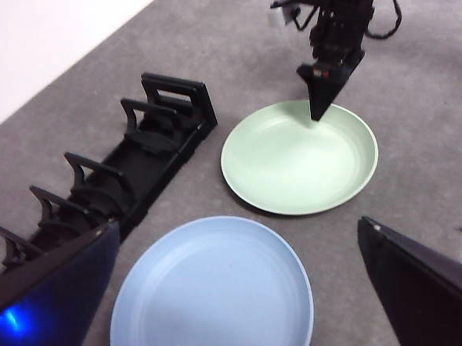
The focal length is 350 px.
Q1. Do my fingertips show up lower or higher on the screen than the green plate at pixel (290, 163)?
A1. lower

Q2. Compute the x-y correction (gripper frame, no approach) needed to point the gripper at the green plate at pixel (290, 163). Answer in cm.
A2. 6.8cm right / 10.1cm down

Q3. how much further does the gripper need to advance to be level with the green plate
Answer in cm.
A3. 32.8cm

